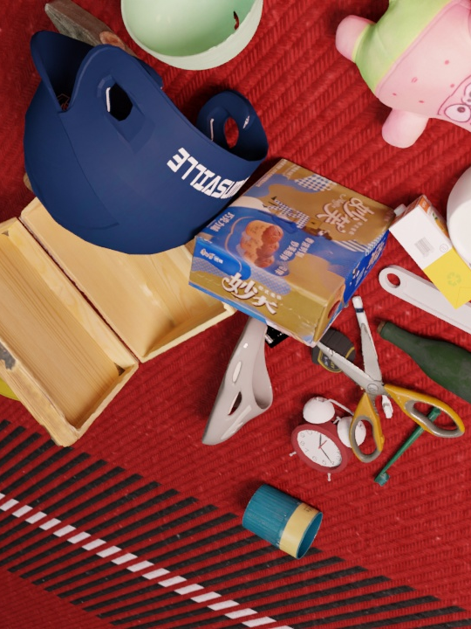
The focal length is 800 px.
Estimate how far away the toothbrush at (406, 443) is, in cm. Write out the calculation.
Opposite edges: (437, 408), (377, 484)
Physical size across the line of sight ≈ 13.4 cm
Size in pixels = √((437 − 377)² + (484 − 408)²) = 97 px
Depth = focal length × physical size / size in pixels = 800 × 13.4 / 97 = 110.5 cm
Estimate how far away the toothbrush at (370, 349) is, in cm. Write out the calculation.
Opposite edges: (352, 297), (387, 418)
Physical size across the line of sight ≈ 16.6 cm
Size in pixels = √((387 − 352)² + (418 − 297)²) = 126 px
Depth = focal length × physical size / size in pixels = 800 × 16.6 / 126 = 105.4 cm
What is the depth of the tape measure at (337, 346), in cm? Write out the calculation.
Opposite edges: (347, 336), (322, 367)
Physical size across the line of sight ≈ 5.3 cm
Size in pixels = √((347 − 322)² + (367 − 336)²) = 40 px
Depth = focal length × physical size / size in pixels = 800 × 5.3 / 40 = 106.0 cm
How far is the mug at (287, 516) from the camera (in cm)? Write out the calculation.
Opposite edges: (248, 504), (314, 537)
Physical size across the line of sight ≈ 12.1 cm
Size in pixels = √((314 − 248)² + (537 − 504)²) = 74 px
Depth = focal length × physical size / size in pixels = 800 × 12.1 / 74 = 130.8 cm
